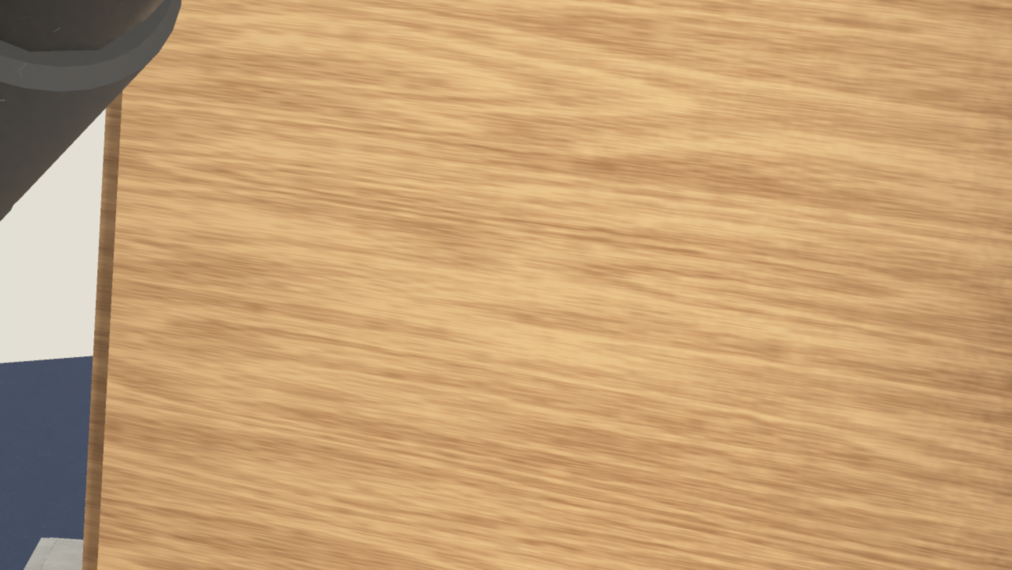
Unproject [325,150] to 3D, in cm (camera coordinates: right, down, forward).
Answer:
(-4.4, -3.3, 61.6)

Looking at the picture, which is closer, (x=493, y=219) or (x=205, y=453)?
(x=493, y=219)

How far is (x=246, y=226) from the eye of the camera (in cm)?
62.8

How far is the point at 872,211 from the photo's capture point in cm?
56.4

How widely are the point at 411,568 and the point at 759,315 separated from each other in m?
0.112

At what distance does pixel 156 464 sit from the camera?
648 mm

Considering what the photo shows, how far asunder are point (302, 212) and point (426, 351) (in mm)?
47

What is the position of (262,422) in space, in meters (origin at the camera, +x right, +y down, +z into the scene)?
(-0.061, 0.034, 0.634)

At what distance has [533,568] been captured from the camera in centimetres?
60.9

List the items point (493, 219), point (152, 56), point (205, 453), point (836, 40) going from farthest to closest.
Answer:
point (205, 453), point (493, 219), point (836, 40), point (152, 56)

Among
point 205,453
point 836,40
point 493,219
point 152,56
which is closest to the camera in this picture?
point 152,56

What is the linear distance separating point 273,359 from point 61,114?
203 mm

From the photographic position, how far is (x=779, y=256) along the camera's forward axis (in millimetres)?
574

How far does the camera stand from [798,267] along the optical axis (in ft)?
1.879

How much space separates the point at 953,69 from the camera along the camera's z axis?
55.3cm

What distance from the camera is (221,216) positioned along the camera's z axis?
2.068ft

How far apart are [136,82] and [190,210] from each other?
3.5cm

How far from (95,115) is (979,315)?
212mm

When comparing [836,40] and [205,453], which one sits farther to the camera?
[205,453]

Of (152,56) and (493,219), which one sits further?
(493,219)

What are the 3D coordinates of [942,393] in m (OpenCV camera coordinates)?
(0.097, 0.024, 0.564)

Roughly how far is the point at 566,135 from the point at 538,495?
0.087m

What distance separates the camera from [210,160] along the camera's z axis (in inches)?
24.78
